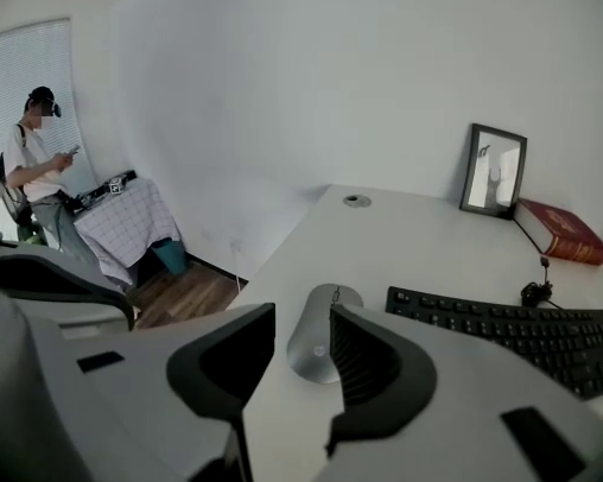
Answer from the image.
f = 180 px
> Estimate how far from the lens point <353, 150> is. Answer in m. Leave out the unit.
0.410
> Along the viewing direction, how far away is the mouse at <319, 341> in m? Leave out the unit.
0.153
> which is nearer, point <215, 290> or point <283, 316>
point <283, 316>
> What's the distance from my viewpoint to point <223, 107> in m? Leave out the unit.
0.474
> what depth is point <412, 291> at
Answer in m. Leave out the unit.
0.179
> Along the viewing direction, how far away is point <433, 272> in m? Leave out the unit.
0.219
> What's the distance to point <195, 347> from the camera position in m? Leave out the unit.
0.060
